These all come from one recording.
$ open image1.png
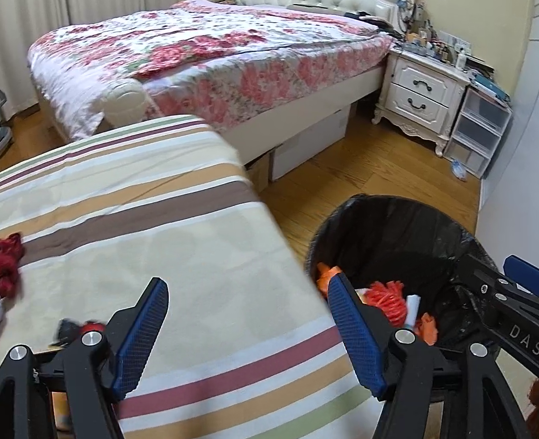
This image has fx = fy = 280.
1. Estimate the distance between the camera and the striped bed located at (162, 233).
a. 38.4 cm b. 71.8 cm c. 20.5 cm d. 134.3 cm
c
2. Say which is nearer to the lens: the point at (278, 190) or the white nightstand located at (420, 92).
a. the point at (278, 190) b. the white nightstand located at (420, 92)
a
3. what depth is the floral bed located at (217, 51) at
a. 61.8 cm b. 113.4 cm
a
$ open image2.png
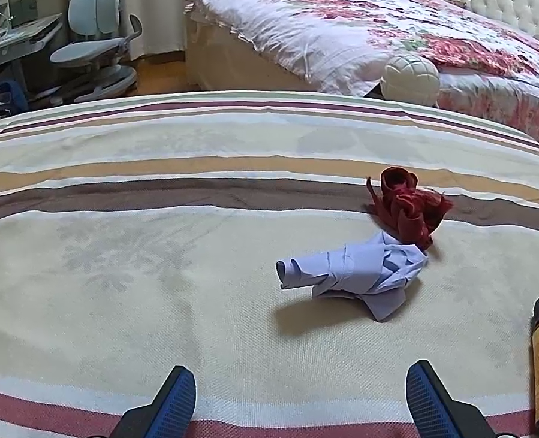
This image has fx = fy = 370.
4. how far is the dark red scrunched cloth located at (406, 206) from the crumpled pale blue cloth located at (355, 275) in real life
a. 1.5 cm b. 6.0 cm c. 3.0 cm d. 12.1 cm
b
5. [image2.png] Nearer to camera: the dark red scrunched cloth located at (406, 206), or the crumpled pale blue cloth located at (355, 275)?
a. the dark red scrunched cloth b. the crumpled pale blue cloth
b
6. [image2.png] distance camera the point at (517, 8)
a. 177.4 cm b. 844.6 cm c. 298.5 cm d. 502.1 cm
a
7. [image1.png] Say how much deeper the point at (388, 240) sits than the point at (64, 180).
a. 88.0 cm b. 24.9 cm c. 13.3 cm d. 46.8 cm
c
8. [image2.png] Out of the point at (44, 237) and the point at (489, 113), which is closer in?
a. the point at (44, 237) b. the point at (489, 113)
a
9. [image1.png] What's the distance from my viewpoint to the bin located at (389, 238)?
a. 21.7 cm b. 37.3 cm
b
